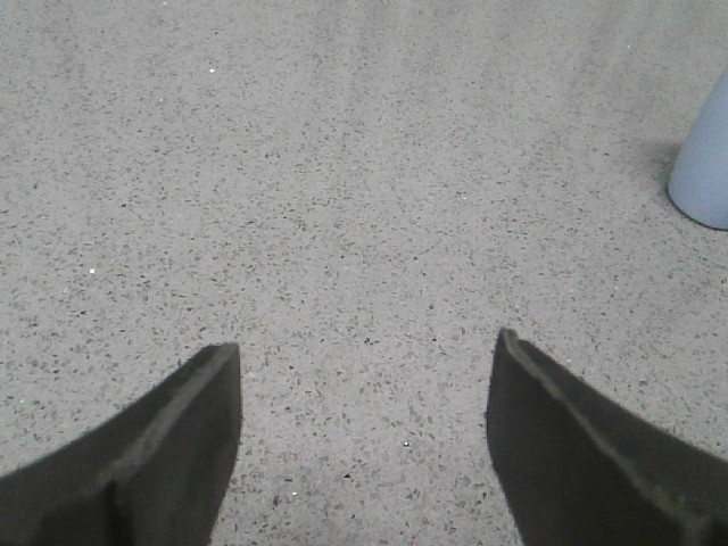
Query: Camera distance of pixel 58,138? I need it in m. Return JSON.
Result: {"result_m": 0.333}
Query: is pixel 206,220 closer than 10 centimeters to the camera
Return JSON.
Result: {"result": false}
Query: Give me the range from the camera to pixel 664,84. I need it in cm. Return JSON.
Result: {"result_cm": 48.6}
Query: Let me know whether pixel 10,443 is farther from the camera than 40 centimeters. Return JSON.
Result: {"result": false}
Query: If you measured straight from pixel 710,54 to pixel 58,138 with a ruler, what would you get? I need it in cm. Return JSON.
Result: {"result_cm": 56.8}
